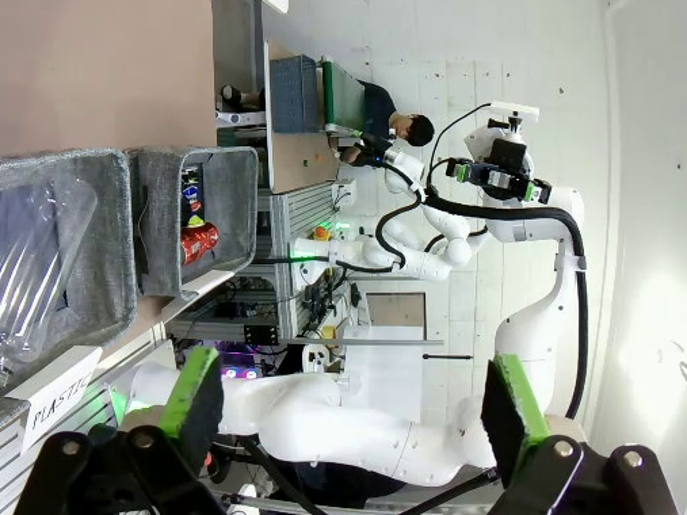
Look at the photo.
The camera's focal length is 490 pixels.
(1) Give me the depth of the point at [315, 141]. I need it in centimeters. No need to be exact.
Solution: Approximately 227 cm
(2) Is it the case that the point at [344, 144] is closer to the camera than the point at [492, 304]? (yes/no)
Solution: Yes
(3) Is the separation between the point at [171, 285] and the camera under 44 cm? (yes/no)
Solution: No
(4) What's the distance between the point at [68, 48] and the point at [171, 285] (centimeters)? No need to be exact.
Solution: Approximately 36 cm
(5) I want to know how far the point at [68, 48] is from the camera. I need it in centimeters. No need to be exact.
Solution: Approximately 52 cm
